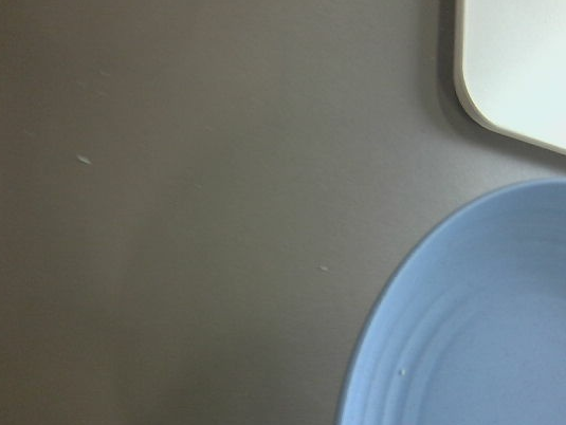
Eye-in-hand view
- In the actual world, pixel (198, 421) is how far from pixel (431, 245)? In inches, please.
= 5.2
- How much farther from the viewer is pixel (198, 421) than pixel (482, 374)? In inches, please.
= 1.5
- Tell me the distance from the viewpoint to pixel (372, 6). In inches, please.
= 12.1
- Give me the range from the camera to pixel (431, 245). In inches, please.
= 6.5
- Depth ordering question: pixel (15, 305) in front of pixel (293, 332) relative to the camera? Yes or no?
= yes
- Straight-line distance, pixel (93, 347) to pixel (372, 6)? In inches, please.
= 9.8
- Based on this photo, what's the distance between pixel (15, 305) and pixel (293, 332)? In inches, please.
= 4.9
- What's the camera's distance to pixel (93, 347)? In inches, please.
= 8.1
